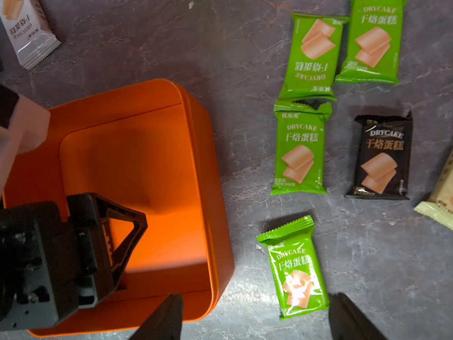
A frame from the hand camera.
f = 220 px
### Fingertips to the glossy green cookie packet at (317, 38): how far? Use mm.
211mm

### Along the approach direction, how far must the gripper still advance to reach the black packet at (386, 131)? Use mm.
125mm

### How far should the hand move laterally to line up with the black packet at (386, 131)? Use mm.
Right by 113mm

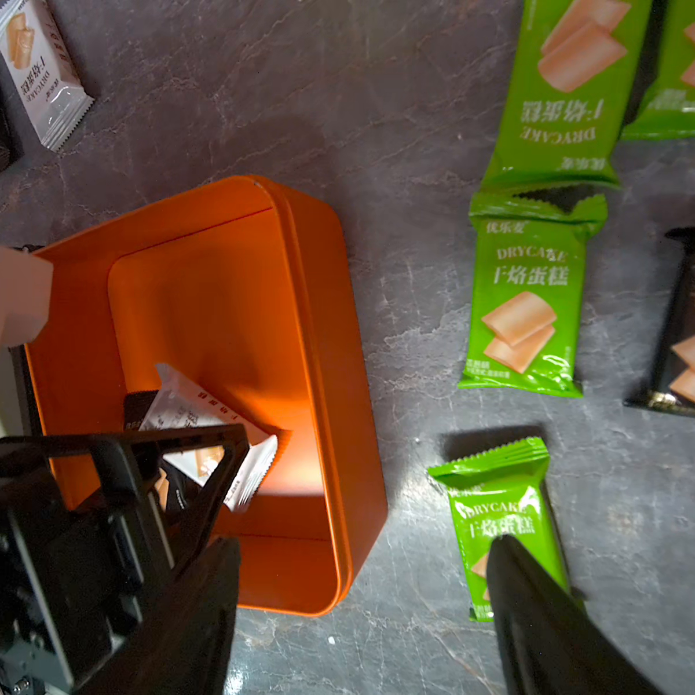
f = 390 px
### Fingertips to the cream packet at (24, 30): how far? Use mm.
372mm

### Along the approach direction, how far must the gripper still advance to reach the glossy green cookie packet at (580, 41)? Use mm.
118mm

### How far should the hand move laterally to line up with the glossy green cookie packet at (580, 41)? Use mm.
Right by 83mm

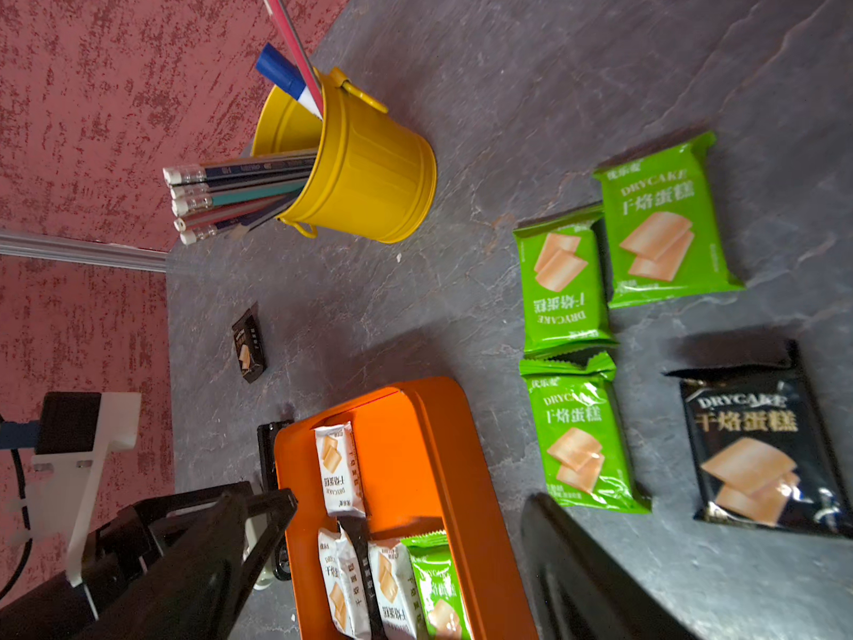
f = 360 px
### Fingertips to the green packet at (667, 256): how far? Use mm.
181mm

### Along the approach direction, how far must the gripper still advance to reach the black packet at (749, 401)? Use mm.
61mm

### How far should the hand move laterally to line up with the yellow pen bucket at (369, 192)? Use mm.
Left by 9mm

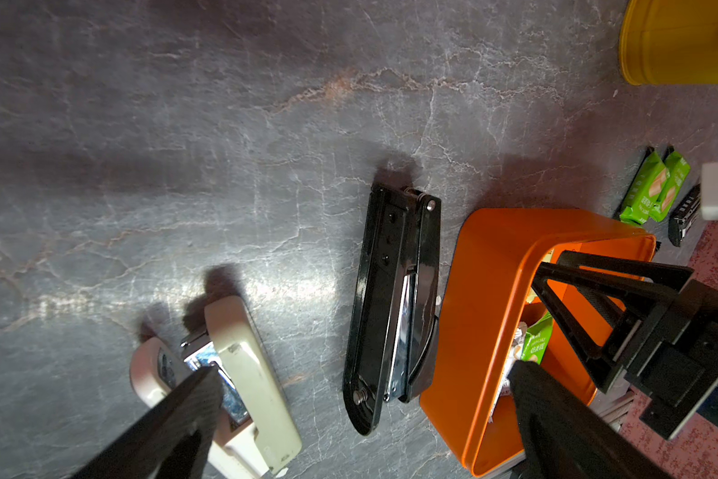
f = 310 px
### Fingertips to the yellow pen bucket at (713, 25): how far? Use mm.
309mm

